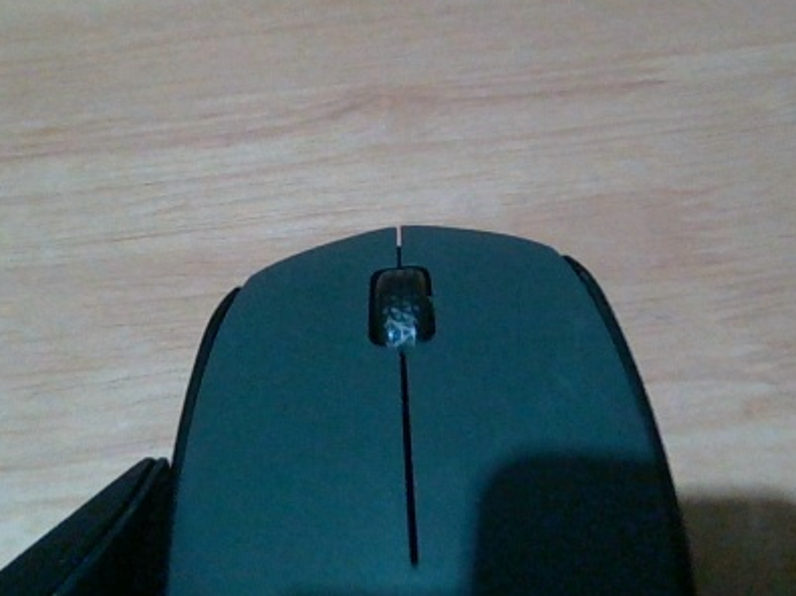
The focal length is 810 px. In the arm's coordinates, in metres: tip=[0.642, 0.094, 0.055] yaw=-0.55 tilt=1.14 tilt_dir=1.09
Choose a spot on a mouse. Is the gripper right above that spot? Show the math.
Mouse: at (428, 518)
Where the gripper would land: (474, 483)
Error right in the picture ≈ -0.004 m
Error up in the picture ≈ -0.011 m
Picture right, in the arm's axes = (cos(yaw), sin(yaw)) = (cos(-0.55), sin(-0.55)) = (0.853, -0.523)
Picture up, in the arm's axes = (-sin(yaw), cos(yaw)) = (0.523, 0.853)
Move = error right × picture right + error up × picture up = -0.004 × (0.853, -0.523) + (-0.011) × (0.523, 0.853) = (-0.009, -0.007) m
Target = tip + move = (0.642, 0.094) + (-0.009, -0.007) = (0.633, 0.087) m
Length of the move = √((-0.009)² + (-0.007)²) = 0.011 m
Lined up (within 0.02 m)? 0.011 < 0.02, so yes
